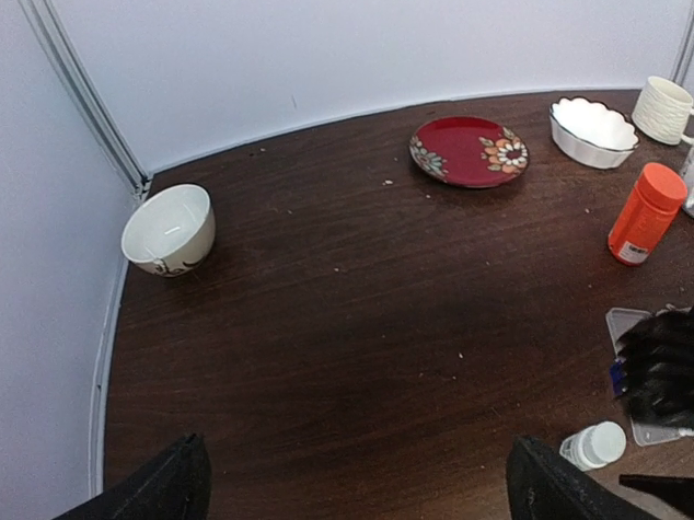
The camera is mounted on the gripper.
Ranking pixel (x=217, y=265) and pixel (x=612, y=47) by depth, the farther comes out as pixel (x=612, y=47).
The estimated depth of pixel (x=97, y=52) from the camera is 16.0 in.
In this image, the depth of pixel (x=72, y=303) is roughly 14.6 in.
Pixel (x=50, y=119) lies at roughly 14.6 in from the camera.
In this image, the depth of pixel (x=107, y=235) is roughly 18.9 in.
